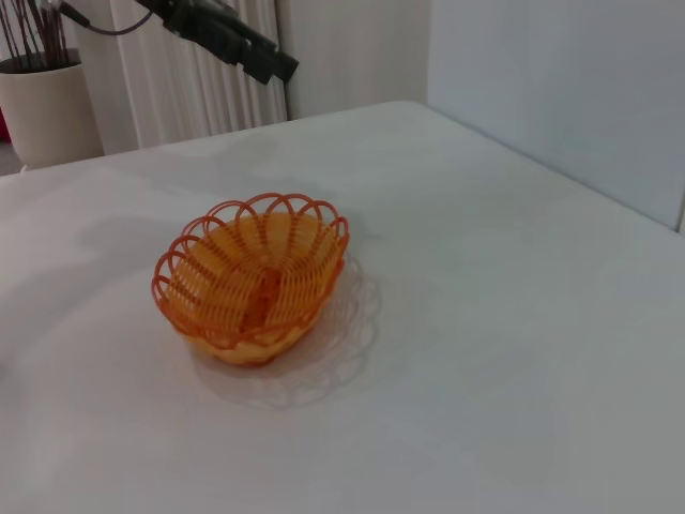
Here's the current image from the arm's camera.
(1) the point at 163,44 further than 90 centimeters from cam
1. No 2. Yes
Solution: 2
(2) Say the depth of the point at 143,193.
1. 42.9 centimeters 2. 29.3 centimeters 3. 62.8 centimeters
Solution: 3
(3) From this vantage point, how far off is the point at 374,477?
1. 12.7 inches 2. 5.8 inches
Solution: 1
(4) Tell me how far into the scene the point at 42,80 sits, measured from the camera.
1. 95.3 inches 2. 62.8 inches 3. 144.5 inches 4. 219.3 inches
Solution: 2
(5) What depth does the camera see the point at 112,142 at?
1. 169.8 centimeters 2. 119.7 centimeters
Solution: 1
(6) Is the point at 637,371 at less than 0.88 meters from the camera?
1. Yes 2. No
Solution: 1
